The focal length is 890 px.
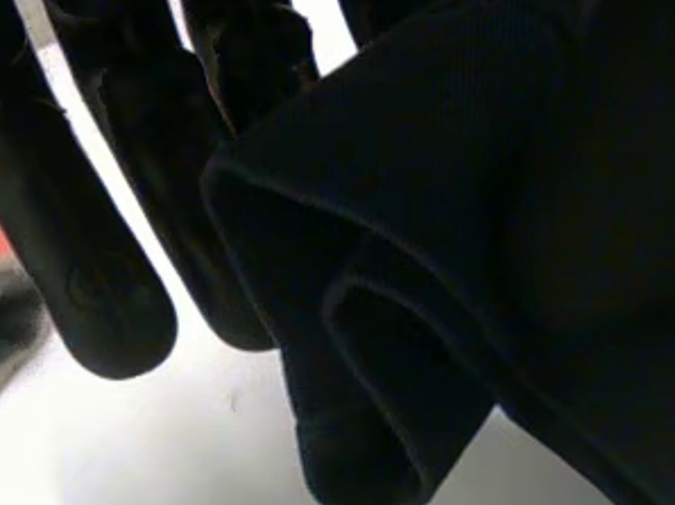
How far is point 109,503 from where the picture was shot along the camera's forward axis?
20.5 centimetres

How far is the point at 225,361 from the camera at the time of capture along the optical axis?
0.240 m

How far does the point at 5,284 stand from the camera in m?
0.253

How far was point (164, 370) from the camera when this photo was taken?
24.6cm

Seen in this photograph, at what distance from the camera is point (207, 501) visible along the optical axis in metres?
0.195

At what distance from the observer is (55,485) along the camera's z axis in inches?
8.54

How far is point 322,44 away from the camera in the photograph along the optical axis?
0.445 m

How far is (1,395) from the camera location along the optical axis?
0.260m

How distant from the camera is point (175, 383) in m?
0.238
